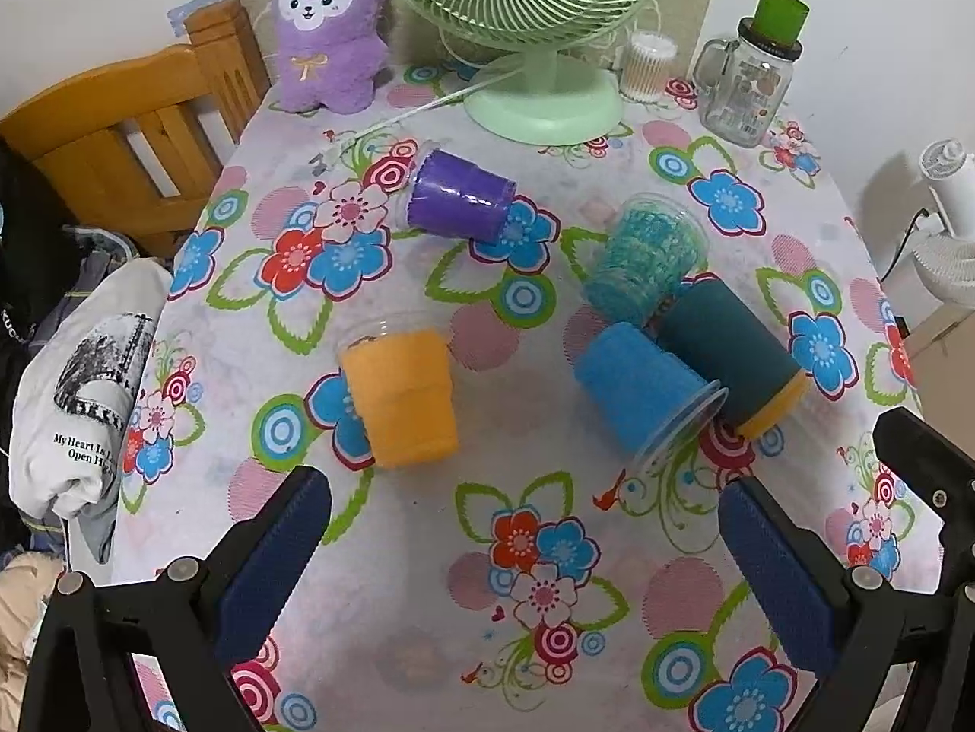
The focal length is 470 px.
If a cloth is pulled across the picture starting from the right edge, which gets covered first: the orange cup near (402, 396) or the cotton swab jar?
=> the cotton swab jar
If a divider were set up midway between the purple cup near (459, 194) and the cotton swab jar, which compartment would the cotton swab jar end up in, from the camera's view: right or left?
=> right
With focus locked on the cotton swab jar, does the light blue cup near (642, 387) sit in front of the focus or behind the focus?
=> in front of the focus
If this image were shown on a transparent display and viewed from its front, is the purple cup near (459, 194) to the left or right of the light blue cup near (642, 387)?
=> left
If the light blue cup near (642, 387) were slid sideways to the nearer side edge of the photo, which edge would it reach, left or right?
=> right
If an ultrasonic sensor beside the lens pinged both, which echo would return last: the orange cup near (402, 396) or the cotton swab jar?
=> the cotton swab jar
